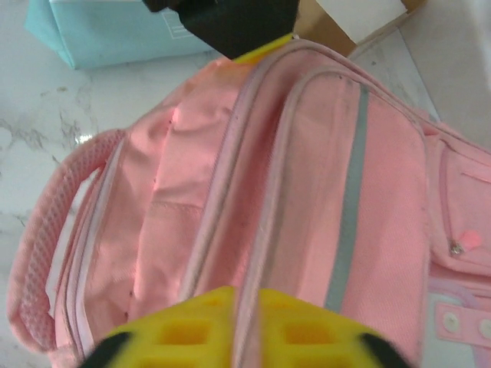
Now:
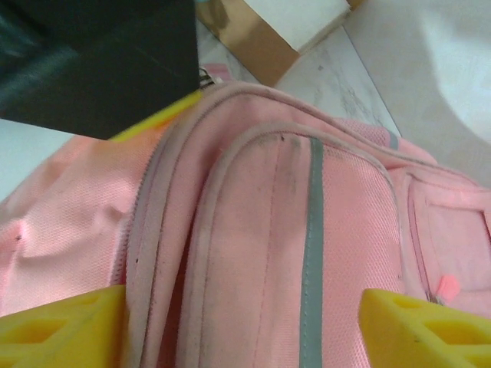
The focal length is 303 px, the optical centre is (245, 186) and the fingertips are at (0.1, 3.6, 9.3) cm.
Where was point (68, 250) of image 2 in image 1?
[201, 128]
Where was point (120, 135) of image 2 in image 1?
[239, 58]
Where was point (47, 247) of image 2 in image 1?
[189, 125]
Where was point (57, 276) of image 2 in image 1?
[194, 141]
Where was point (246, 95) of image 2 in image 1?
[314, 51]
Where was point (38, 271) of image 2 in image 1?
[183, 138]
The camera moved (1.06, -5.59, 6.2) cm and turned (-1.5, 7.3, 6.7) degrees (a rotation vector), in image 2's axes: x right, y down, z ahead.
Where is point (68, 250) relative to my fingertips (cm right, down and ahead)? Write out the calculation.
In image 1: (201, 128)
Lens distortion: small
Corrected for the turn = (201, 128) rotated by (1.5, -7.3, -6.7) degrees = (153, 126)
Parallax in y = 126 - 250 = -124 px
Pixels from centre = 126 - 186 = -60 px
Depth = (focal length * move down - pixels from centre * move ahead) / parallax = (303 * (-5.59) - (-60) * 6.2) / (-124) = (-1693.77 - (-372)) / (-124) = -1321.77 / (-124) = 10.7 cm
Right of the camera = (x - centre x) * depth / focal length = (68 - 245) * 10.7 / 303 = -6.3 cm
Down from the camera = (y - centre y) * depth / focal length = (250 - 186) * 10.7 / 303 = 2.3 cm
From the fingertips = (right, down, depth) - fingertips = (-6.3, 2.3, 10.7) - (0.1, 3.6, 9.3) = (-6.4, -1.3, 1.4) cm
Is that point where the fingertips would close? no
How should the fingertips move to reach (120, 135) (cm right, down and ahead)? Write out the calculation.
In image 1: (239, 58)
Lens distortion: small
Corrected for the turn = (239, 58) rotated by (1.5, -7.3, -6.7) degrees = (184, 51)
Parallax in y = 51 - 135 = -84 px
Pixels from centre = 51 - 186 = -135 px
Depth = (focal length * move down - pixels from centre * move ahead) / parallax = (303 * (-5.59) - (-135) * 6.2) / (-84) = (-1693.77 - (-837)) / (-84) = -856.77 / (-84) = 10.2 cm
Right of the camera = (x - centre x) * depth / focal length = (120 - 245) * 10.2 / 303 = -4.2 cm
Down from the camera = (y - centre y) * depth / focal length = (135 - 186) * 10.2 / 303 = -1.7 cm
From the fingertips = (right, down, depth) - fingertips = (-4.2, -1.7, 10.2) - (0.1, 3.6, 9.3) = (-4.3, -5.3, 0.9) cm
Is that point where the fingertips would close? no
